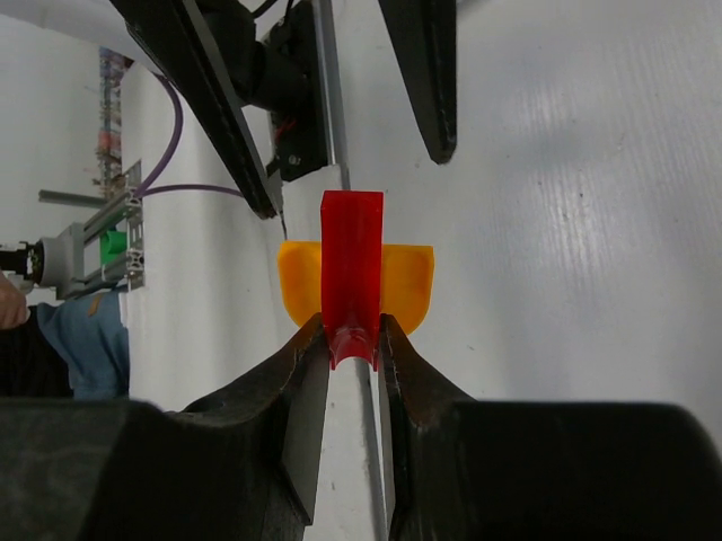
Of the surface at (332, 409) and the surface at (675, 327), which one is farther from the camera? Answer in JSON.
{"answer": "surface at (675, 327)"}
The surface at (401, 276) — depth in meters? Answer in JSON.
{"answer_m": 0.136}
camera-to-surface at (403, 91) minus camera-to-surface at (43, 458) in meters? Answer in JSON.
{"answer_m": 0.371}
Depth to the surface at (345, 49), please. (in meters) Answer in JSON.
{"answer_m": 0.459}
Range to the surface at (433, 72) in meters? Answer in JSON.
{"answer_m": 0.108}
